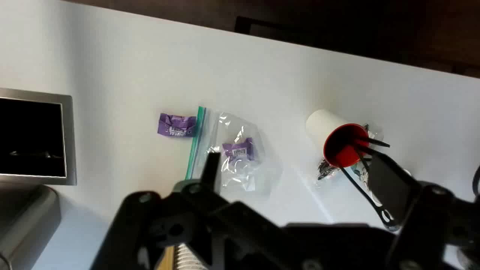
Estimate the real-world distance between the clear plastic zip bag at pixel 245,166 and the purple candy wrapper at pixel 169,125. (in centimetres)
Approx. 18.3cm
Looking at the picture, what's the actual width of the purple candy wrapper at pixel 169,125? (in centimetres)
Approx. 4.0cm
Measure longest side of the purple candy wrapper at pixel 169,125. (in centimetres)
Approx. 6.9cm
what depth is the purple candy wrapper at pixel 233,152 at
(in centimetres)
Approx. 56.5cm
